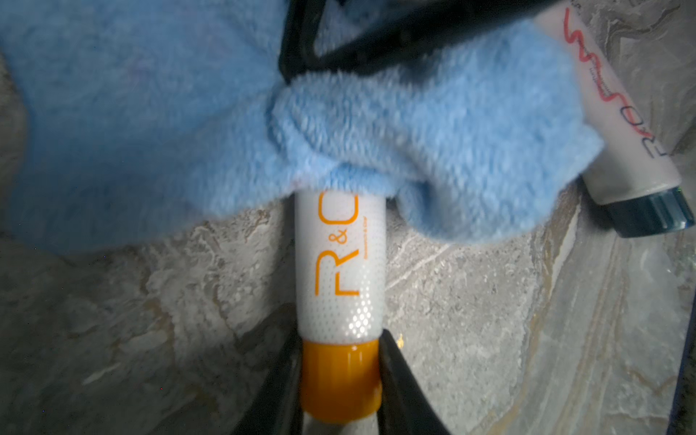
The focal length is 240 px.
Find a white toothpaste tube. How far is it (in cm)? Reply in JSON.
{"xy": [339, 221], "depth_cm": 8.4}
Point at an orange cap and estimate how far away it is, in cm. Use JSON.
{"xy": [342, 382], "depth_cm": 7.5}
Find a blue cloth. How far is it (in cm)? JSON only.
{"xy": [129, 76], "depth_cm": 8.1}
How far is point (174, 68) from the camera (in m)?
0.09
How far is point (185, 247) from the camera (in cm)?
9.6
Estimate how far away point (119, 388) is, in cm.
8.5
